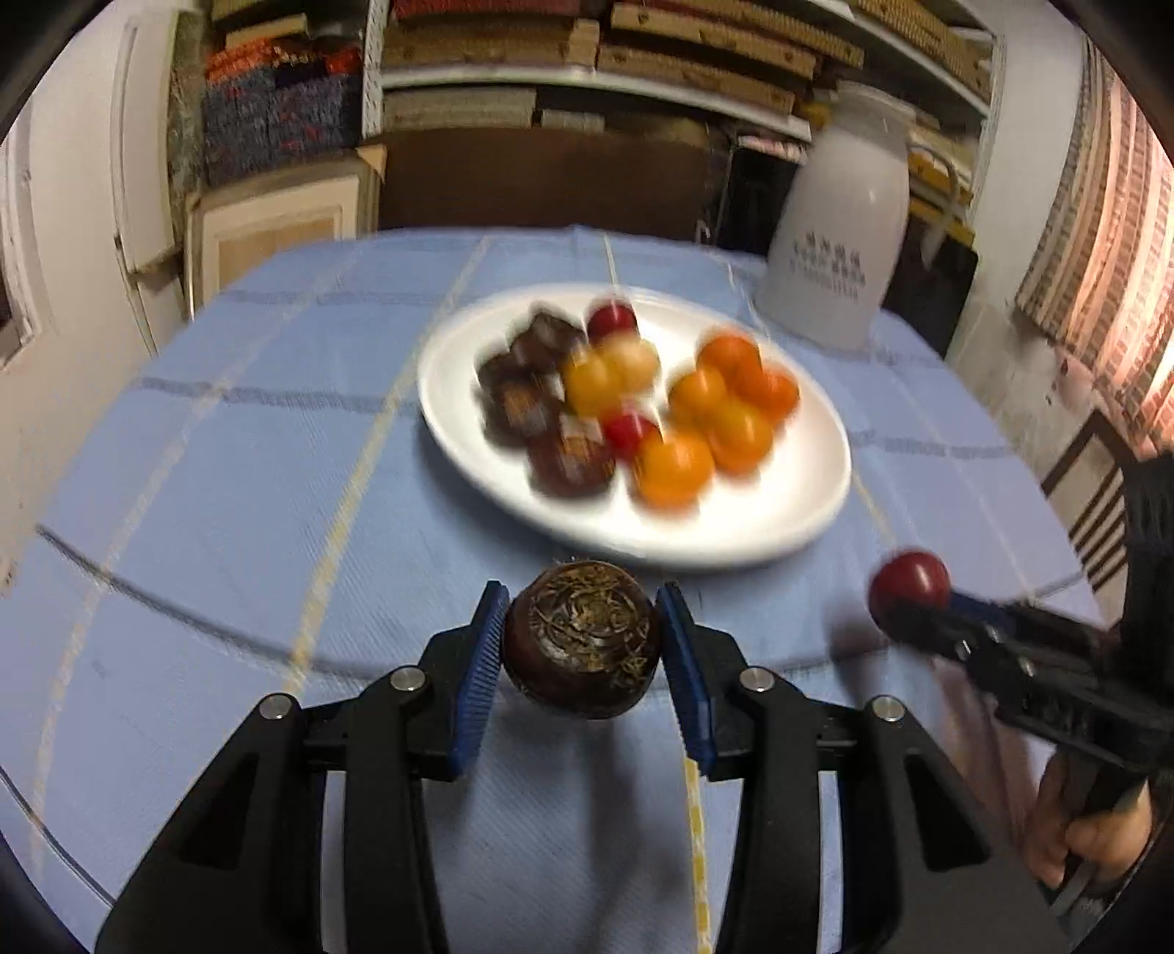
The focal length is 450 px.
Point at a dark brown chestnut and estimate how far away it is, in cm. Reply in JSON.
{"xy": [582, 635], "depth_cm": 10.0}
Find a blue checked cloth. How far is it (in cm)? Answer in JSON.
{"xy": [243, 470], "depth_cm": 21.3}
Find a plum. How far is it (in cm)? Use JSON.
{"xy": [910, 579], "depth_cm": 14.7}
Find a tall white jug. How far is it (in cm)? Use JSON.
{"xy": [843, 243], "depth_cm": 34.1}
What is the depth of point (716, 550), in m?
0.169
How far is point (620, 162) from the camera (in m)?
0.916
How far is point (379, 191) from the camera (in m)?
0.870
